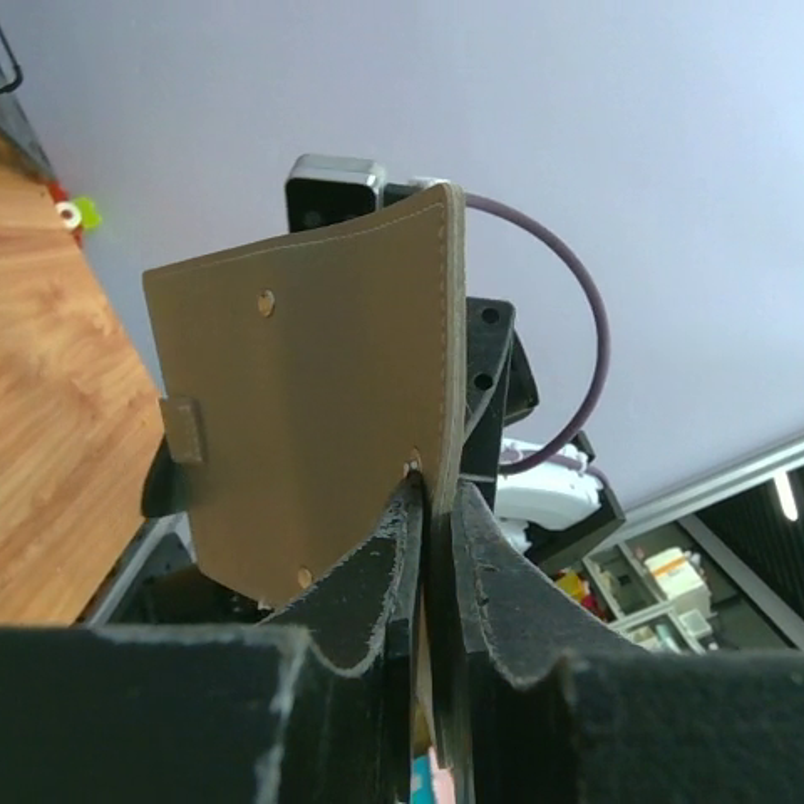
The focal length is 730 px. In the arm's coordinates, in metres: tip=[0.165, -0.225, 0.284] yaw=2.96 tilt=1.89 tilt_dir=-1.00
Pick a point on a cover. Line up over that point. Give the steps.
Cover: pixel (307, 386)
Going straight down, the gripper lands: left of the image
Gap right in the image ≈ -0.031 m (measured in the arm's xy plane; from this camera angle, the point appears right of the landing spot)
Gap up in the image ≈ 0.022 m
Image right, in the arm's axes = (cos(yaw), sin(yaw)) = (cos(2.96), sin(2.96)) = (-0.984, 0.181)
Image up, in the arm's axes = (-sin(yaw), cos(yaw)) = (-0.181, -0.984)
Move = gap right × image right + gap up × image up = -0.031 × (-0.984, 0.181) + 0.022 × (-0.181, -0.984) = (0.027, -0.027) m
New position = tip + move = (0.165, -0.225) + (0.027, -0.027) = (0.192, -0.252) m
Distance to move = √(0.027² + (-0.027)²) = 0.038 m
Already lined up (within 0.02 m)? 0.038 ≥ 0.02, so no
